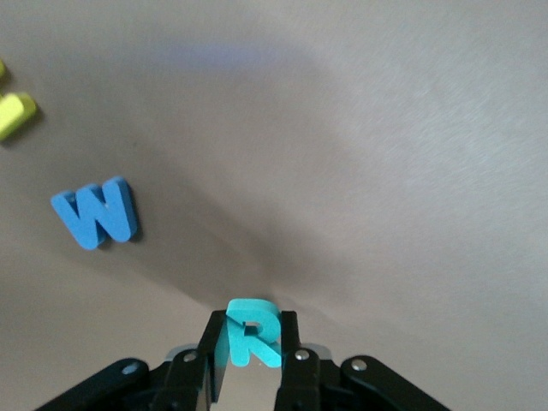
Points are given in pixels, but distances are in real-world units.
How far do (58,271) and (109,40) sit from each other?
0.419 ft

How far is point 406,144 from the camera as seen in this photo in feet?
0.485

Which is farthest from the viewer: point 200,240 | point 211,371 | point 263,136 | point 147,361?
point 147,361

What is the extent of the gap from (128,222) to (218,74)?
0.276ft

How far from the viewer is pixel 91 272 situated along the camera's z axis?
7.29 inches

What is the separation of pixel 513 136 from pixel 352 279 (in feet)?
0.321

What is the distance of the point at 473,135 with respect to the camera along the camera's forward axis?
0.472 feet

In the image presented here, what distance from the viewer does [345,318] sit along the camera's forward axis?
0.590ft

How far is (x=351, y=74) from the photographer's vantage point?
141 millimetres

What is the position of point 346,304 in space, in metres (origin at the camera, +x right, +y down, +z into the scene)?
(0.038, 0.052, 0.177)

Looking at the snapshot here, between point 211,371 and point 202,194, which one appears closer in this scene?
point 211,371

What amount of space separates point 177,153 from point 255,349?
0.100m

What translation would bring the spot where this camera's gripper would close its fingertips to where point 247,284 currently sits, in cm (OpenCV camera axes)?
(-0.4, -1.8, 1.5)

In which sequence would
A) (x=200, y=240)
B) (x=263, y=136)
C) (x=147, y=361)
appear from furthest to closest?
(x=147, y=361) → (x=200, y=240) → (x=263, y=136)

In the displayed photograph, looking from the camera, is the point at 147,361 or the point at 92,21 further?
the point at 147,361

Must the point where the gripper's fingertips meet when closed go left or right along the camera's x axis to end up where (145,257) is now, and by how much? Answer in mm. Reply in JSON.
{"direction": "left", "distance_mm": 60}

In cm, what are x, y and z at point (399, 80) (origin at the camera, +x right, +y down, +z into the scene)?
(5.2, -5.4, 14.0)

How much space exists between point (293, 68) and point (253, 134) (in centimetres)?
3.3

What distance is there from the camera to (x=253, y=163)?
0.157 metres

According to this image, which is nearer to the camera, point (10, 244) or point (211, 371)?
point (211, 371)

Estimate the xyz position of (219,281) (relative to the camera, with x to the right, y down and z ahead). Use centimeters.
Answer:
(-3.0, 4.0, 17.9)

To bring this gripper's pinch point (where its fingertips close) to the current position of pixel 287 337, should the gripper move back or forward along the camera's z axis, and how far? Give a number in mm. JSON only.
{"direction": "back", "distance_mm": 33}

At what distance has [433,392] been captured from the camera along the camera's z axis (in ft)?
0.626

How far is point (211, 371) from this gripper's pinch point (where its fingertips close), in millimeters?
43

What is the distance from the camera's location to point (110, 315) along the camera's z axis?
0.635 ft

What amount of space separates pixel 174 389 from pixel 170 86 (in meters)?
0.121

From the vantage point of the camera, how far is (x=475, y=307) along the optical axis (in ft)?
0.560
